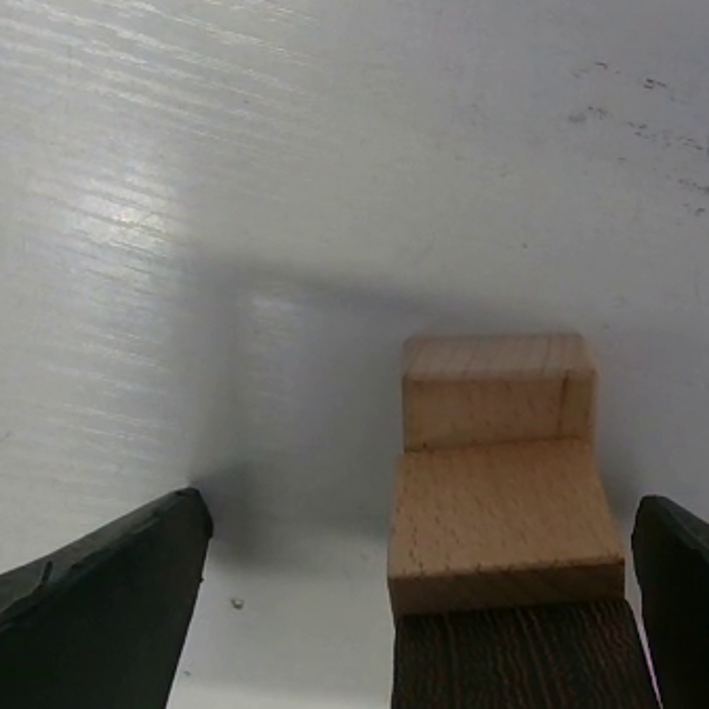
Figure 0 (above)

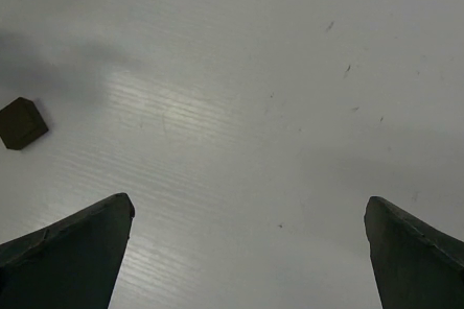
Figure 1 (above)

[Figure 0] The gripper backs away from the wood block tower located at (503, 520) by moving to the left.
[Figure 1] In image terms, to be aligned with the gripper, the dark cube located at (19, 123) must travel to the right.
